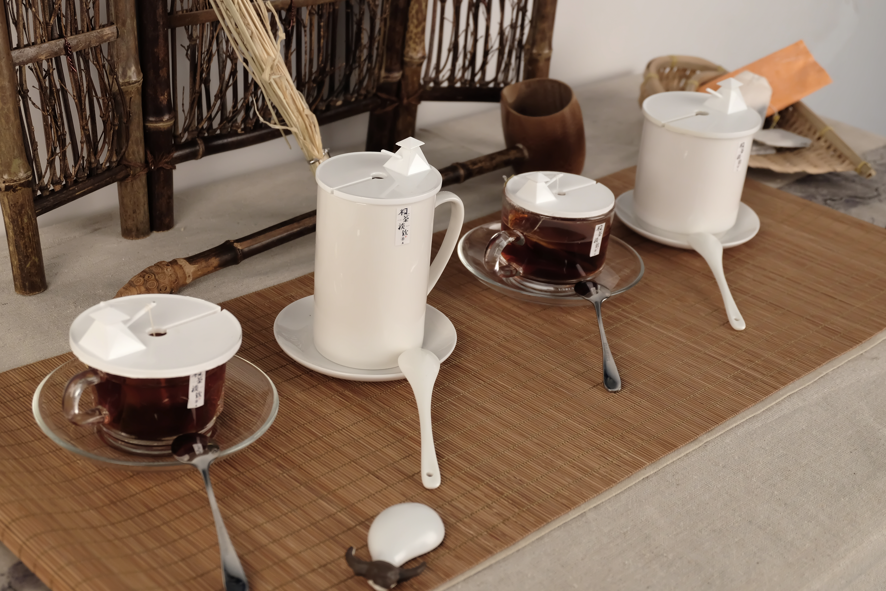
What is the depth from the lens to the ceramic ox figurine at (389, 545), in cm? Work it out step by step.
Edges: (432, 508), (368, 582)
True size across the view ≈ 5.1 cm
Size in pixels = √((432 - 368)² + (582 - 508)²) = 98 px
Focal length ≈ 1300 px
Depth = focal length × true size / size in pixels = 1300 × 5.1 / 98 = 67.7 cm
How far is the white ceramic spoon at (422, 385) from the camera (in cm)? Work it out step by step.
Edges: (412, 348), (439, 485)
True size across the view ≈ 8.5 cm
Size in pixels = √((439 - 412)² + (485 - 348)²) = 140 px
Depth = focal length × true size / size in pixels = 1300 × 8.5 / 140 = 78.9 cm
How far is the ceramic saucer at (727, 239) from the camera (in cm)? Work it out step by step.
Edges: (615, 211), (759, 228)
True size across the view ≈ 12.3 cm
Size in pixels = √((759 - 615)² + (228 - 211)²) = 145 px
Depth = focal length × true size / size in pixels = 1300 × 12.3 / 145 = 110.3 cm
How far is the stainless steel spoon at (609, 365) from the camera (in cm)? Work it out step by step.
Edges: (586, 280), (620, 389)
True size across the view ≈ 7.9 cm
Size in pixels = √((620 - 586)² + (389 - 280)²) = 114 px
Depth = focal length × true size / size in pixels = 1300 × 7.9 / 114 = 90.1 cm
